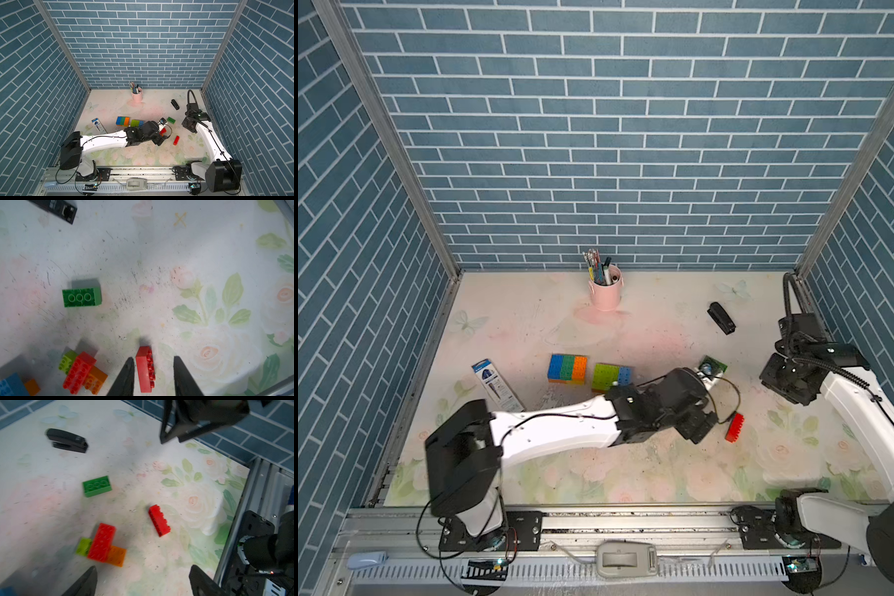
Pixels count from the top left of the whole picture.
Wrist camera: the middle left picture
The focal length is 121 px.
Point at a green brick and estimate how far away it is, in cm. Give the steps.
Pixel: (81, 297)
Edge pixels: (63, 298), (101, 296)
Size in pixels = sqrt((101 - 63)**2 + (298 - 296)**2) = 38 px
Actual size ~ 7.3 cm
Depth = focal length * actual size / size in pixels = 121 * 7.3 / 38 = 23.2 cm
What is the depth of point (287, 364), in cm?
20.6
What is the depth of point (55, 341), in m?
0.271
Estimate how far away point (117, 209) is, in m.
0.220
